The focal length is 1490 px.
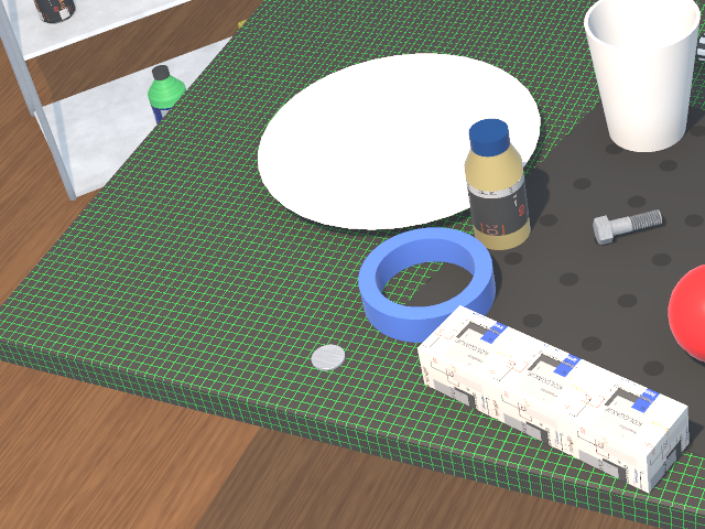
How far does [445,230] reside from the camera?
1151 mm

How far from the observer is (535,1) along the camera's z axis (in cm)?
141.4

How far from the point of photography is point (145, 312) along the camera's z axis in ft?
3.864

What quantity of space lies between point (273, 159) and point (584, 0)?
13.80 inches

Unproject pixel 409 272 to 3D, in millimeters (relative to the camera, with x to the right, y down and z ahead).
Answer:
(44, 6, 1159)

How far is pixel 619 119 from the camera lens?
3.946 ft

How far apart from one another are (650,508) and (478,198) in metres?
0.285

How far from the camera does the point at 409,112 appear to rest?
51.48 inches

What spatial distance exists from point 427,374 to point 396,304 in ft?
0.226

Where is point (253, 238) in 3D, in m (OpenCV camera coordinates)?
(-0.081, -0.021, 1.223)

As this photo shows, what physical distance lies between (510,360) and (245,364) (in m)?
0.213

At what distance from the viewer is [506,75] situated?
1.305m

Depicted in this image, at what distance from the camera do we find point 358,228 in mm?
1185

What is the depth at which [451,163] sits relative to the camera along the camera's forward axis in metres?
1.244

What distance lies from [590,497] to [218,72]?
2.026ft

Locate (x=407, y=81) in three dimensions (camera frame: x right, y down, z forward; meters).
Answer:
(0.049, -0.164, 1.334)

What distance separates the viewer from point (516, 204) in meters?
1.134
